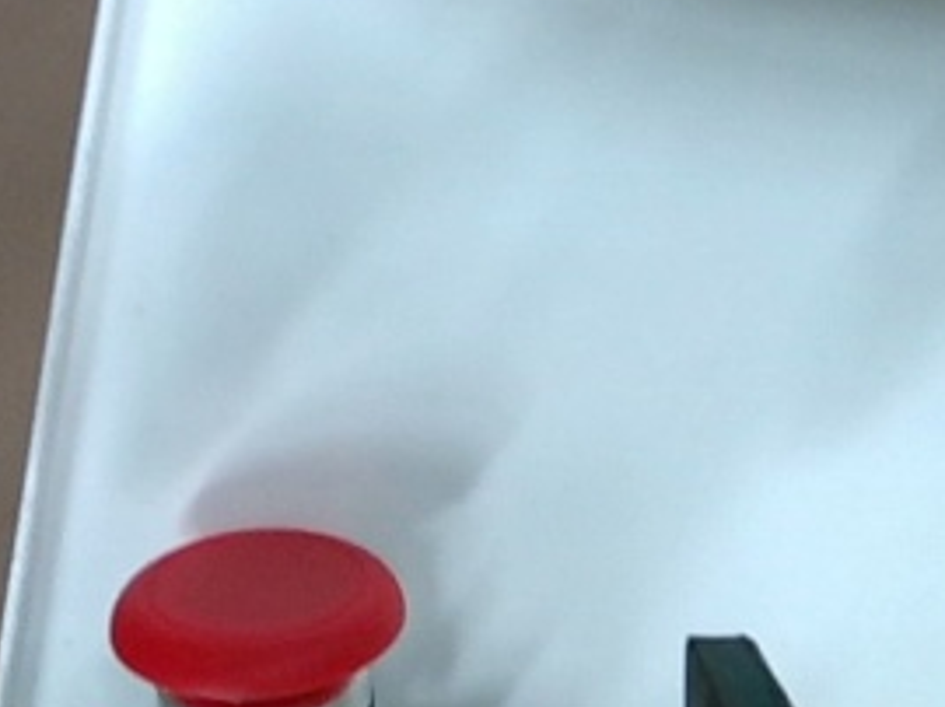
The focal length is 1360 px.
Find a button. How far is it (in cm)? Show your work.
Location: (257, 617)
Opposite edges: (110, 626), (404, 626)
Size in the image = 404 − 110 = 294 px
Actual size ≈ 4.0 cm
Depth = focal length × actual size ÷ size in the image = 1360 × 4.0 ÷ 294 = 18.5 cm
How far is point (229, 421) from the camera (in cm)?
20.0
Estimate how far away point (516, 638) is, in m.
0.211
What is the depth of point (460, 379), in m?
0.201
